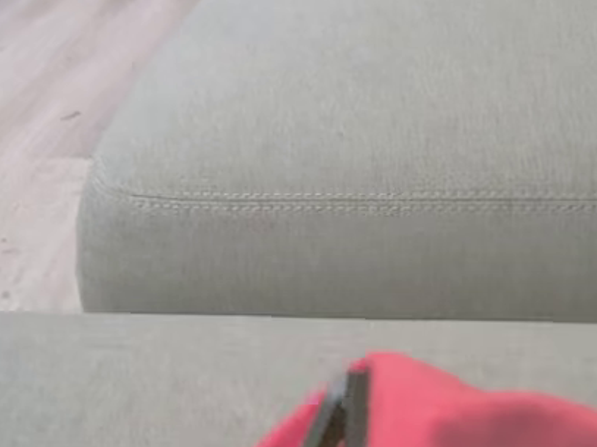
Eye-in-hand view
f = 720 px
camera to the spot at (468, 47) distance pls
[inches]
around 20.3 in
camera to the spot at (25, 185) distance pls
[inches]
around 46.7 in
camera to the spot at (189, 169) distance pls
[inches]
around 19.0 in
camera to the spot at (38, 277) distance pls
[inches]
around 39.1 in
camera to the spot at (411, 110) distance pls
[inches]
around 18.6 in
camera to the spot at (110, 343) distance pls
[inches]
around 12.0 in
